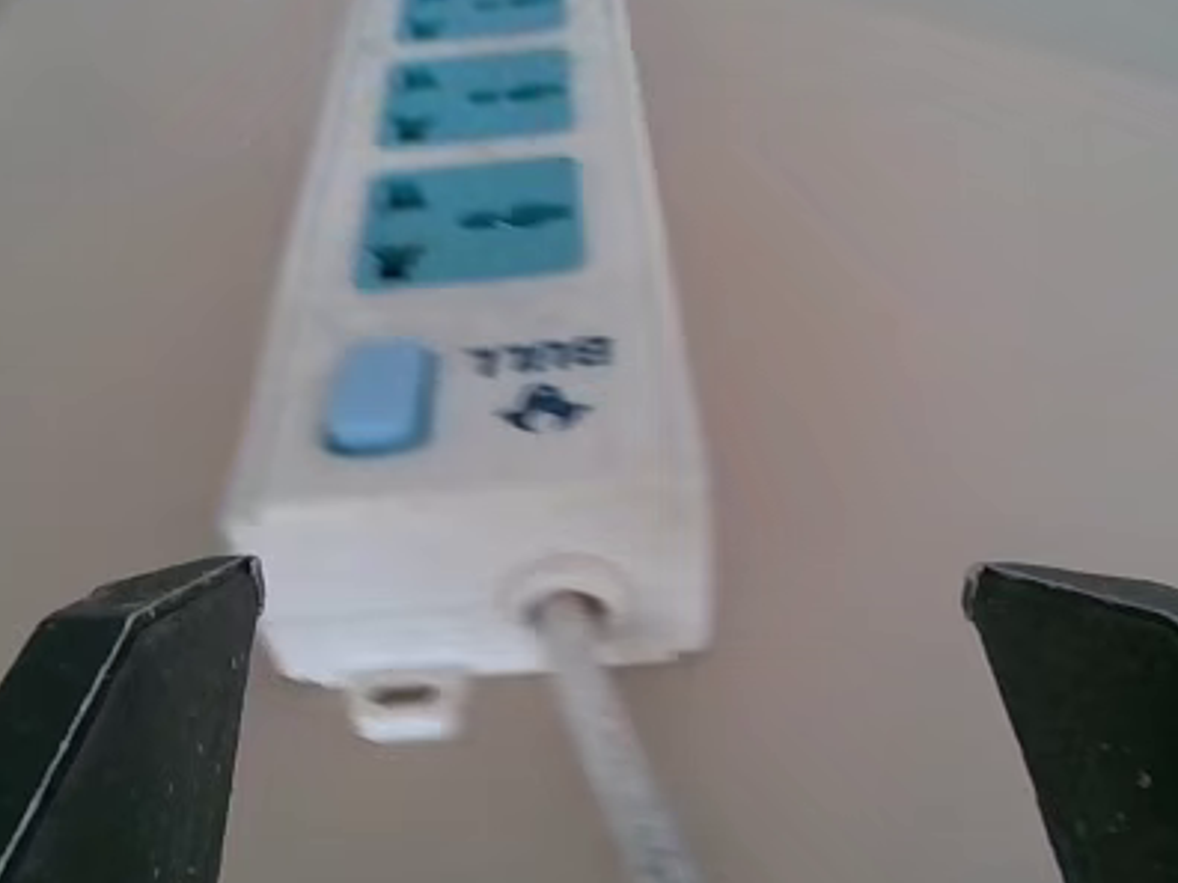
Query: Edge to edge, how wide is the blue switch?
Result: around 15 mm
